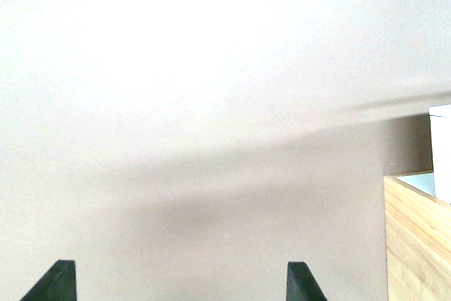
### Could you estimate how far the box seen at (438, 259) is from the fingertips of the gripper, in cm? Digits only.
44.3

